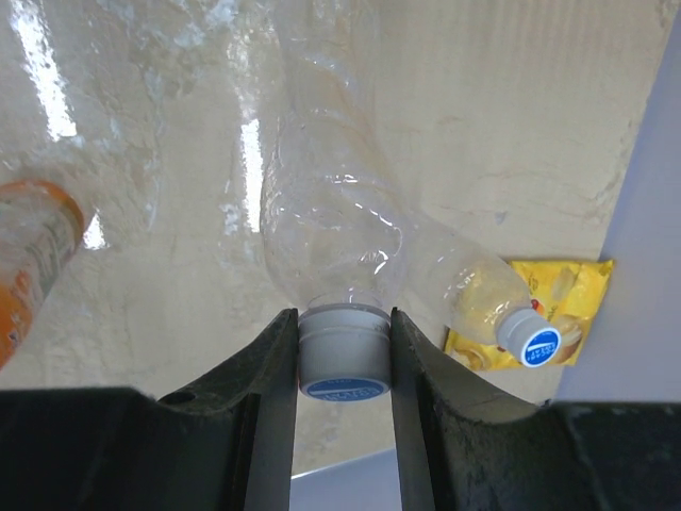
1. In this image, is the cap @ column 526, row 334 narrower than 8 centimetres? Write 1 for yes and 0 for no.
1
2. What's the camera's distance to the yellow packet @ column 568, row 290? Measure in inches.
21.3
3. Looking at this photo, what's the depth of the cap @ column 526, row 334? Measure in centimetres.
25.3
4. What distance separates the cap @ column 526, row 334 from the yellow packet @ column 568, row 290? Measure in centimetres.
33.8
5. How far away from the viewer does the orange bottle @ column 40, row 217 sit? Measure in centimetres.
26.3
